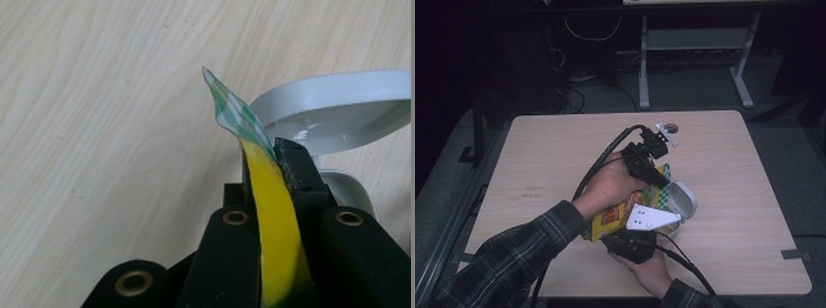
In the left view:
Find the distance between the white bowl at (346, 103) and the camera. About 10.4 centimetres
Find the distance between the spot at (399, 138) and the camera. About 29.0 centimetres
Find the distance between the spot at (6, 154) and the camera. About 28.0 centimetres
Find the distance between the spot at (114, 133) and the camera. About 28.5 centimetres
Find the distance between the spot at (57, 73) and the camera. About 29.4 centimetres
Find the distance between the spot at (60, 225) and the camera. About 27.0 centimetres
